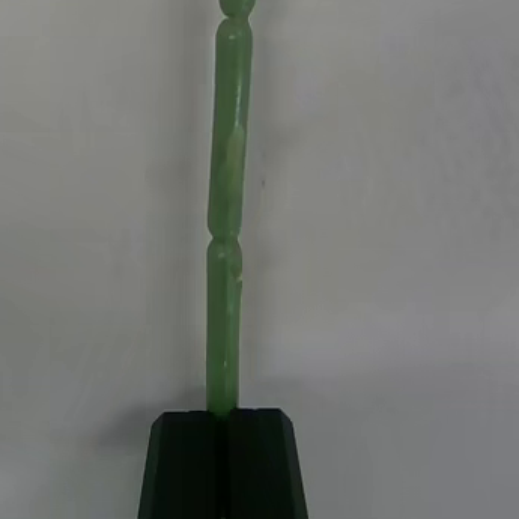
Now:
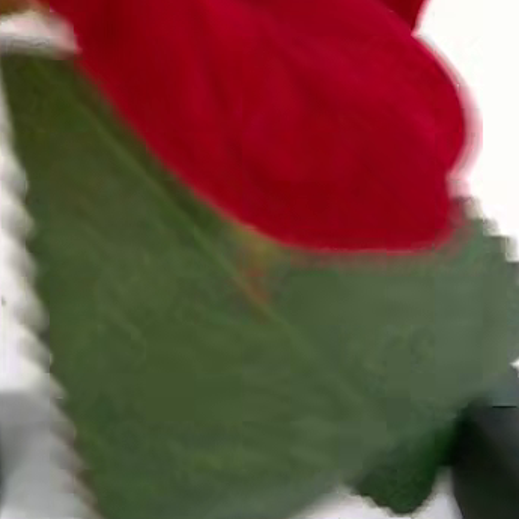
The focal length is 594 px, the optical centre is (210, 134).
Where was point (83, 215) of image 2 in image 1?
out of view
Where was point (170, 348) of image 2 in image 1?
out of view
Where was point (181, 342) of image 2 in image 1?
out of view
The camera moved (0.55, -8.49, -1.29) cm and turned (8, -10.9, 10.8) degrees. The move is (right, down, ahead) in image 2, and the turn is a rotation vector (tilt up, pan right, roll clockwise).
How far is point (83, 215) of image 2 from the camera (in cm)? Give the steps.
Same point in image 1: out of view, so can't triangulate
Estimated depth ≈ 7.3 cm
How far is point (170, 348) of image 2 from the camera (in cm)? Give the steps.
Same point in image 1: out of view, so can't triangulate
Estimated depth ≈ 7.7 cm
